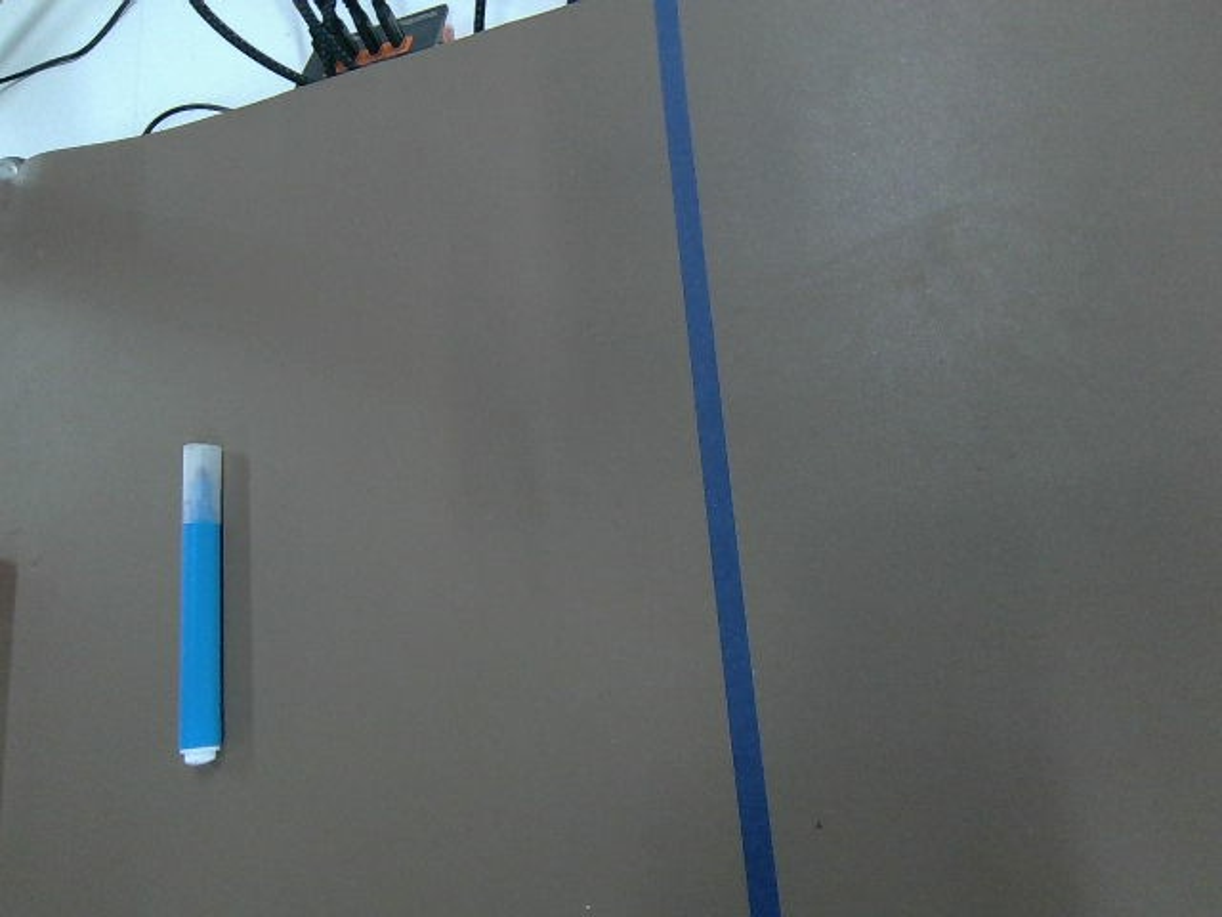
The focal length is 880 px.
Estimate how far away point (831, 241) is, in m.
0.33
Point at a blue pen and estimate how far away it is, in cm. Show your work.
Location: (201, 459)
Edges: (201, 444), (201, 763)
Size in the image = 763 − 444 = 319 px
Actual size ≈ 13.4 cm
Distance = focal length × actual size / size in the image = 880 × 13.4 / 319 = 37.0 cm
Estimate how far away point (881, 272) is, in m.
0.33
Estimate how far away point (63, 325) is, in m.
0.44
